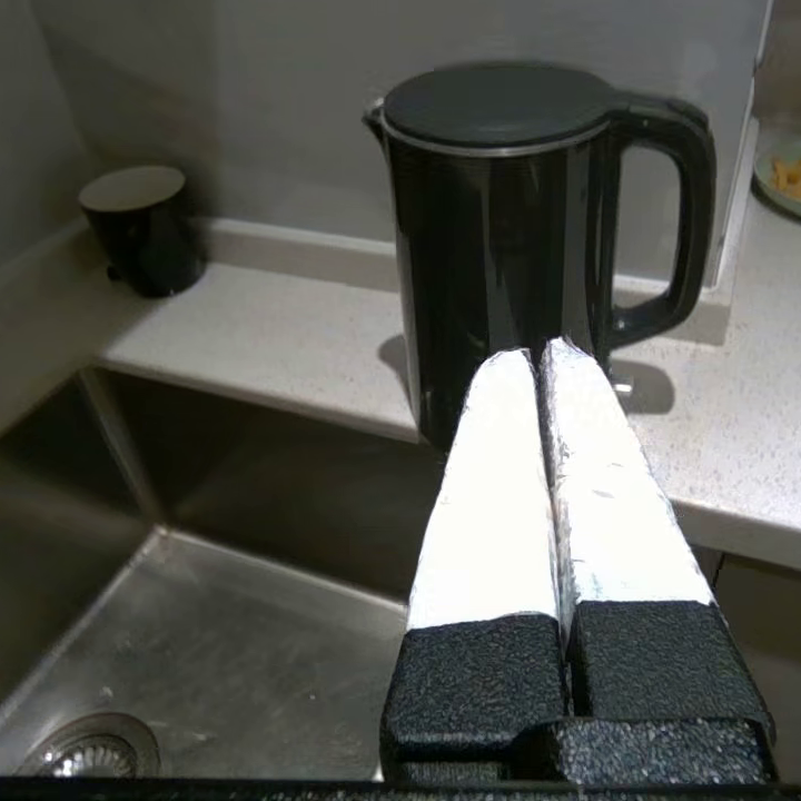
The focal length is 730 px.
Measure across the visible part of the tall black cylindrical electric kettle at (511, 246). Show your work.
True size ≈ 18.3 cm
Endpoints: (400, 265), (712, 212)
Apparent size = √((712 − 400)² + (265 − 212)²) = 316 px
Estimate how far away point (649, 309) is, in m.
0.47
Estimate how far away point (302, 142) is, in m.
0.61
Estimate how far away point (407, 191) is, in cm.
39.4
